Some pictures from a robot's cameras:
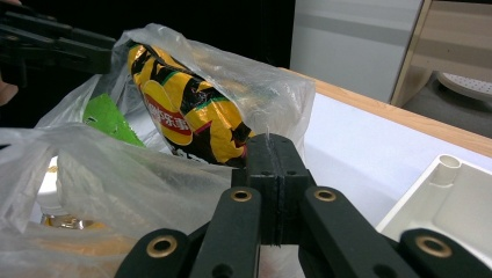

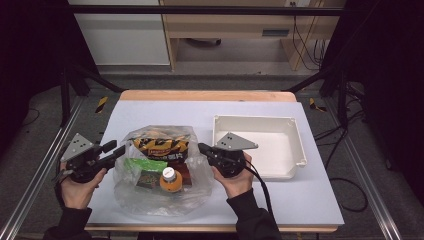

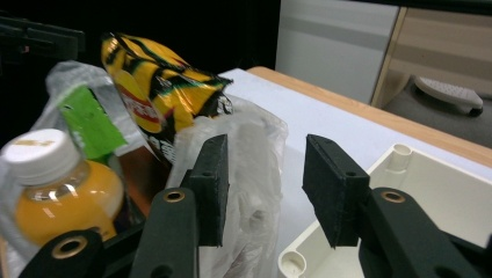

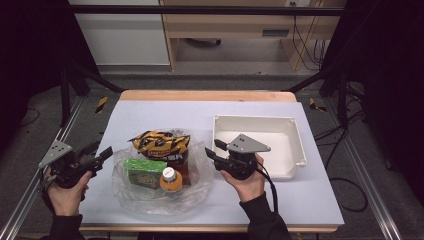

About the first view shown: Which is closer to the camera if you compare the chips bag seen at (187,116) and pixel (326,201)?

pixel (326,201)

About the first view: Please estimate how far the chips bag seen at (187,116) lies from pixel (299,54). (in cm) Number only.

163.4

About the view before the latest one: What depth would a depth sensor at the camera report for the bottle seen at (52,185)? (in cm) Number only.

14.0

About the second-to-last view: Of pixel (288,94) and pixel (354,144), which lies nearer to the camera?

pixel (354,144)

